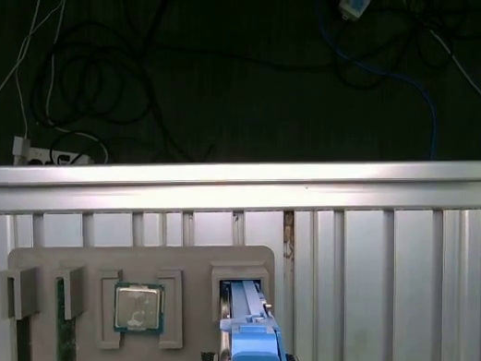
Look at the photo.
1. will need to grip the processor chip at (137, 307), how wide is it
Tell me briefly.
Looks like 0.036 m.
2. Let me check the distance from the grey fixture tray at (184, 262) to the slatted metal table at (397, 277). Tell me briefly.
About 0.172 m, straight-line.
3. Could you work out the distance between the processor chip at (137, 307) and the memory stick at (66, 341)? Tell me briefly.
Just about 0.058 m.
